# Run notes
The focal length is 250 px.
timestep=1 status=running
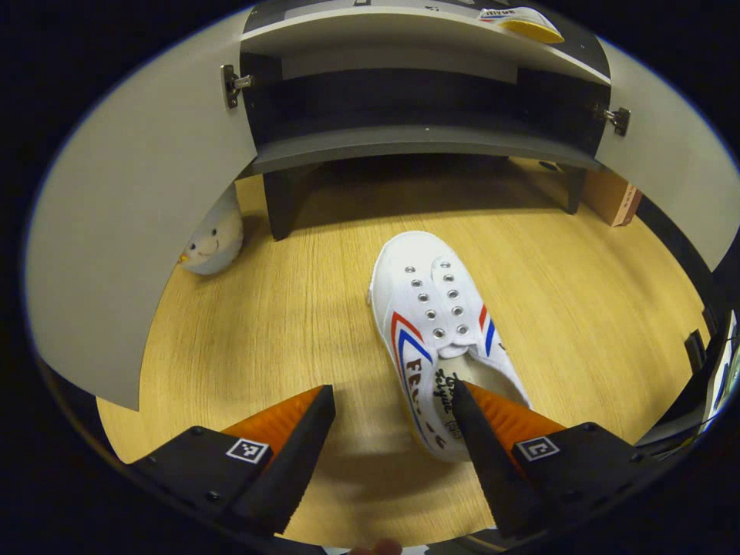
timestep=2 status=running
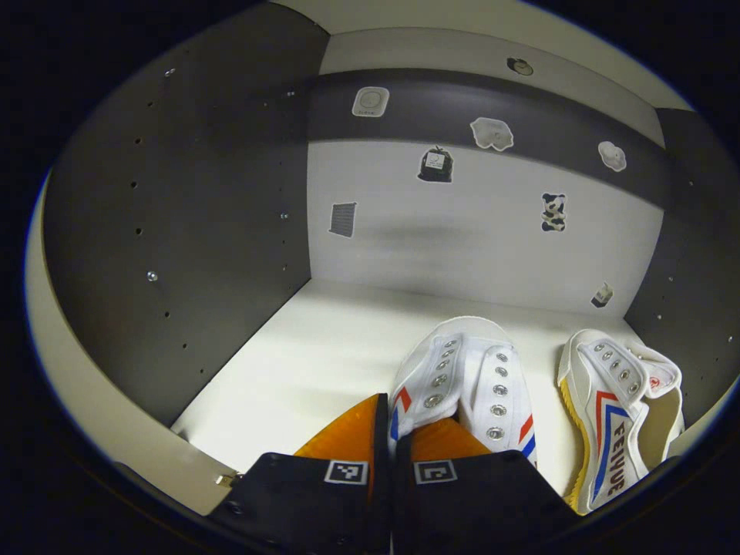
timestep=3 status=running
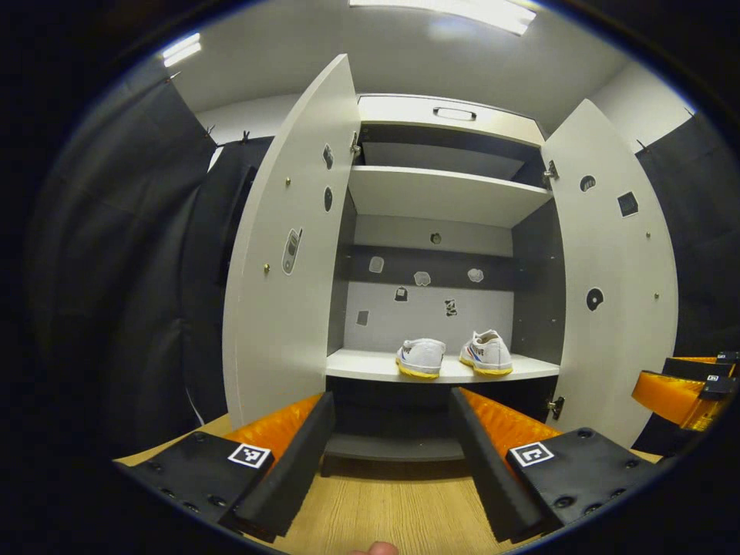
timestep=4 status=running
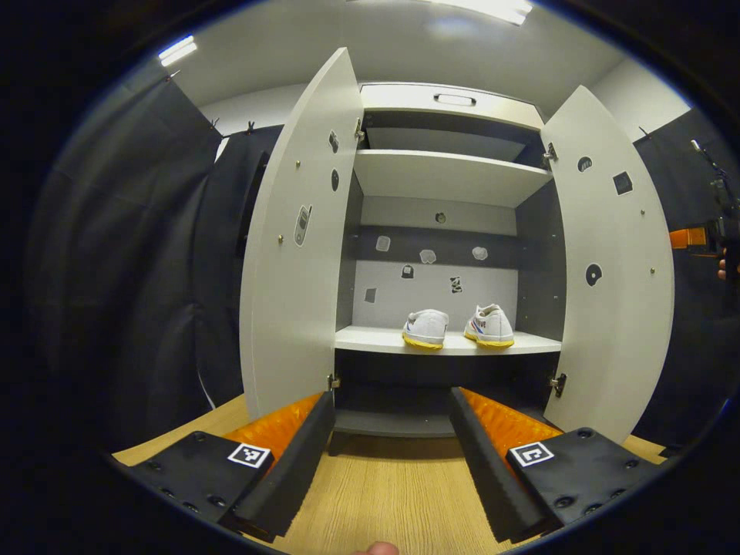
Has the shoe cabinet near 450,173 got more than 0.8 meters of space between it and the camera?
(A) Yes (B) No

(B)

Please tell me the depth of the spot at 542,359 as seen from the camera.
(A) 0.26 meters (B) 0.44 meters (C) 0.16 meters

(B)

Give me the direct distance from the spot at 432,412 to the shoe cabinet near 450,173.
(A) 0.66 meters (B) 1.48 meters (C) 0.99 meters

(A)

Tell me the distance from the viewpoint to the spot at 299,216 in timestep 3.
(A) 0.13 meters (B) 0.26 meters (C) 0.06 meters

(B)

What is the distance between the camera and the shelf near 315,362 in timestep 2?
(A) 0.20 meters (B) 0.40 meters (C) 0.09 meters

(A)

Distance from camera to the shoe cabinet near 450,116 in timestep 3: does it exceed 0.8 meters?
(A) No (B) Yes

(A)

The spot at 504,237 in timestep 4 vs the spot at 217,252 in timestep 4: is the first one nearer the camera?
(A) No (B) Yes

(B)

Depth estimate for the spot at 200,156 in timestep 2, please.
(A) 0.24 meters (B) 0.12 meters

(B)

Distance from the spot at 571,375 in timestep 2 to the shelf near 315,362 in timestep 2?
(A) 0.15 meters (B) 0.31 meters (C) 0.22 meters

(C)

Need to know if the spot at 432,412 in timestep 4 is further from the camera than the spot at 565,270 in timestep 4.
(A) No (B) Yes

(B)

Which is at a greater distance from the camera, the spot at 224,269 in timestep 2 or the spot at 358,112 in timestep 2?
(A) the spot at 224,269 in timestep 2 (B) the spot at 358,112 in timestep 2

(B)

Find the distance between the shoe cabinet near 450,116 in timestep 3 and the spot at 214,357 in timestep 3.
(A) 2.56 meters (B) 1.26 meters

(B)

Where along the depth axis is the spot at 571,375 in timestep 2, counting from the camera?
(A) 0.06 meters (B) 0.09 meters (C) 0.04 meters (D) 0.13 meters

(D)

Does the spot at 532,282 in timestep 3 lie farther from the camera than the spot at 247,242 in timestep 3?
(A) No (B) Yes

(B)

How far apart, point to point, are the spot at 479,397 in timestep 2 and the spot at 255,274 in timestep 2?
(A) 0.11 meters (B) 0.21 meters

(B)

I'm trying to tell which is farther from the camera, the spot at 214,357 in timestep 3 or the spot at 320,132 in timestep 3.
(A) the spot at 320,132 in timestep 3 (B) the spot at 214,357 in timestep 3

(B)

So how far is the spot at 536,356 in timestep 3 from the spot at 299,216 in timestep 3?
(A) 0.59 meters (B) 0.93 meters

(A)

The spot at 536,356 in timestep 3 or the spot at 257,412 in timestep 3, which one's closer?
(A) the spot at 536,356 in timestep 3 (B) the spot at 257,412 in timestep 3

(B)

